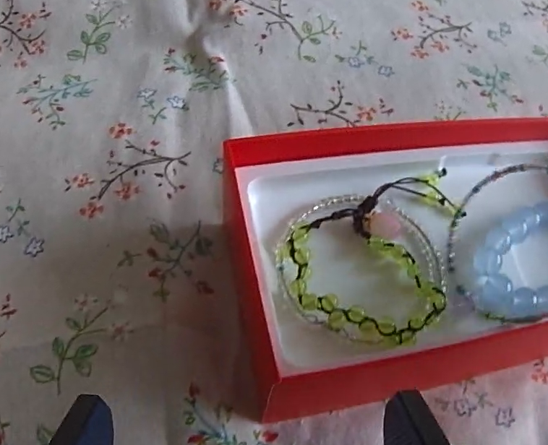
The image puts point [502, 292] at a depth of 0.186 m.
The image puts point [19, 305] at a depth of 0.207 m.
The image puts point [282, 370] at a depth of 0.149 m.
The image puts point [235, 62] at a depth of 0.294 m.
